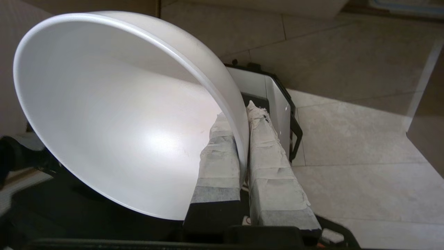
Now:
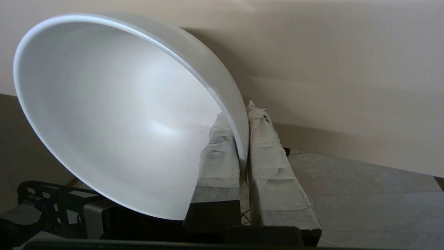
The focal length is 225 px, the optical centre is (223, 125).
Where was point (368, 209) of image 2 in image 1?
[371, 237]
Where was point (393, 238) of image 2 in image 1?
out of view
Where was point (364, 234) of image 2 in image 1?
out of view
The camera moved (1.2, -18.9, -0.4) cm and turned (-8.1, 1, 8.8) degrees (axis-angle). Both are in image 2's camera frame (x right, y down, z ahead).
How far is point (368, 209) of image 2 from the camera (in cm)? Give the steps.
In image 1: (371, 237)
Lens distortion: small
With the camera's turn undone = (371, 237) rotated by (8.1, -1, -8.8) degrees = (370, 177)
Parallax in y = 177 − 209 = -32 px
Pixels from centre = 177 − 125 = 52 px
Depth = (focal length × move down − pixels from centre × move ahead) / parallax = (225 × (-18.9) − 52 × (-0.4)) / (-32) = (-4252.5 − (-20.8)) / (-32) = -4231.7 / (-32) = 132.2 cm
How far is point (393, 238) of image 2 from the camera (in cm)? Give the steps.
In image 1: out of view, so can't triangulate
Depth ≈ 137.0 cm
